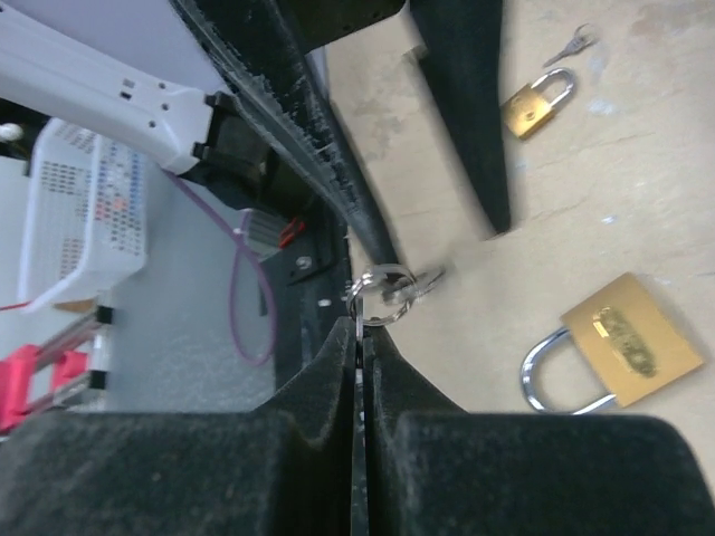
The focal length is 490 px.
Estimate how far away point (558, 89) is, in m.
0.372
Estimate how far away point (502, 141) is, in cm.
11.9
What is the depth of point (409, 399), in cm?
8.4
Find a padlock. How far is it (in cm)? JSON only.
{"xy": [637, 352], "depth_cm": 28.1}
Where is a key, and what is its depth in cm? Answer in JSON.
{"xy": [584, 39], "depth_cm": 36.9}
